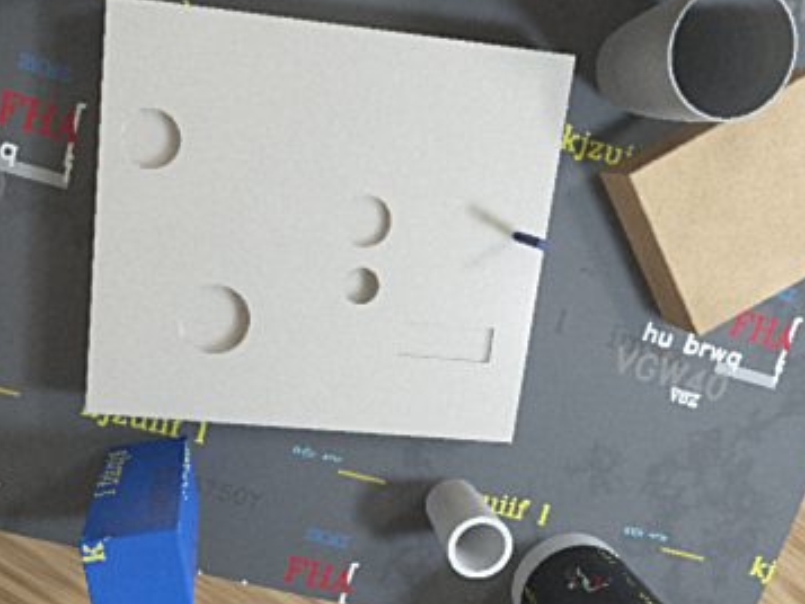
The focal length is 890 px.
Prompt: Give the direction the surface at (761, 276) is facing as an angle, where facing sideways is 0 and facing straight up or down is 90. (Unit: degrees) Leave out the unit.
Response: 90

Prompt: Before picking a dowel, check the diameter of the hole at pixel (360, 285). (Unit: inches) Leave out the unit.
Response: 0.7

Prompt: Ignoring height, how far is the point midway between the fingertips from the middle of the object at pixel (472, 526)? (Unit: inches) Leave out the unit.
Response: 6.9

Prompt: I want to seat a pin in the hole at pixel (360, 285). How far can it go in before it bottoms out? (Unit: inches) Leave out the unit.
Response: 0.4

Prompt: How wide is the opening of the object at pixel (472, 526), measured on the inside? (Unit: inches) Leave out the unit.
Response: 1.1

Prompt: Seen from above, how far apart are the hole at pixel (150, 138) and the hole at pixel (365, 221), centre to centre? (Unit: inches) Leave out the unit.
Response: 4.2

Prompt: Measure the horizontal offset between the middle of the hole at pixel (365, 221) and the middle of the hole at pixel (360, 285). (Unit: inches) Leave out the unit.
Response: 1.2

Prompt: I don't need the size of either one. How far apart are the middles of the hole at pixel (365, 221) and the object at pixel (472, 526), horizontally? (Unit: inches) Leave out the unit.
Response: 6.8

